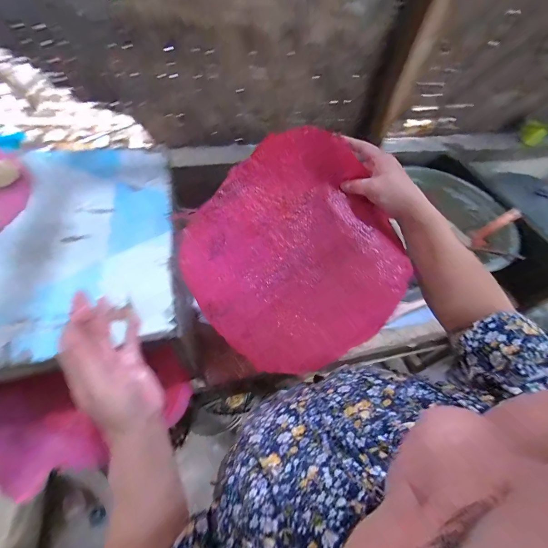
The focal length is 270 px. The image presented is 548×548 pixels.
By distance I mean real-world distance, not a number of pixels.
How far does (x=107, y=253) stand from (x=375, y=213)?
1.552ft

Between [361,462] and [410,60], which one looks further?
[410,60]

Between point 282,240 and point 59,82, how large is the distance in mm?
832

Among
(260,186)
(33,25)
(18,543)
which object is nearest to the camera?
(260,186)

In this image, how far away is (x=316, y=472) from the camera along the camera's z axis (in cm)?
24.3

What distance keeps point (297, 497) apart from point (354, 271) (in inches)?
10.71

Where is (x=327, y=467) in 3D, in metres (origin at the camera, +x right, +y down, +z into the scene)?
(0.048, 0.174, 0.242)

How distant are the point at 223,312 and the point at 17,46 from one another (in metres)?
0.857

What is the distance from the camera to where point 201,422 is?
3.993 feet

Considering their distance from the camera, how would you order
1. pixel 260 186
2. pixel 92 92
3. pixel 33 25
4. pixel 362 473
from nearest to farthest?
pixel 362 473
pixel 260 186
pixel 33 25
pixel 92 92

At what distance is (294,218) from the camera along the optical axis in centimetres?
41.7

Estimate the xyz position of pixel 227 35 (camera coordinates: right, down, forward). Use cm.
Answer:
(-12.4, -64.0, 72.5)

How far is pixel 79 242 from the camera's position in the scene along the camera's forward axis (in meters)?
0.502

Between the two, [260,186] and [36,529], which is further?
[36,529]

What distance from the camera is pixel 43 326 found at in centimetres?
40.4

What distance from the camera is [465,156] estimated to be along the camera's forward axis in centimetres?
106.3

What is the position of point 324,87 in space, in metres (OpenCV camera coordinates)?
(0.170, -0.627, 0.908)

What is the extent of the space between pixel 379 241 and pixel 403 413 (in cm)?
21.5

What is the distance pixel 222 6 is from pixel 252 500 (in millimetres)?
964

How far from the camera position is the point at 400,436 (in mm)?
241

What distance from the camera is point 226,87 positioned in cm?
84.3

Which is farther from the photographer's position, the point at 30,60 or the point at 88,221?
the point at 30,60

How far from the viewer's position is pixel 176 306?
0.445 metres
